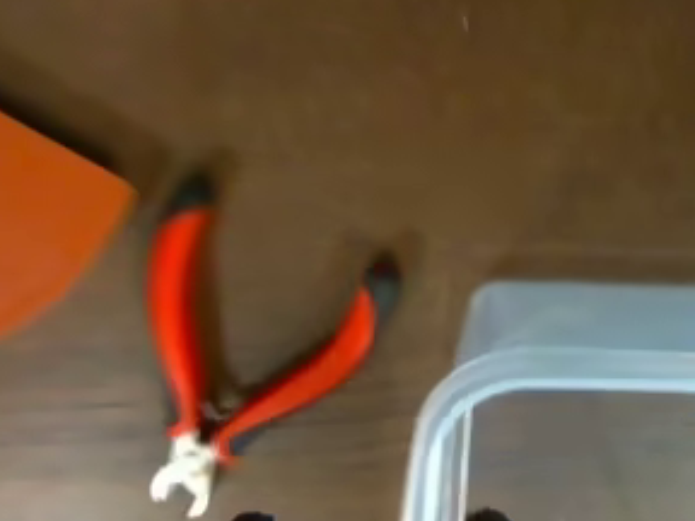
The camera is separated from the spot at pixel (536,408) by 241 mm.
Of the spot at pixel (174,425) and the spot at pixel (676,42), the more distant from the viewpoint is the spot at pixel (174,425).
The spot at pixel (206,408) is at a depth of 250 mm.
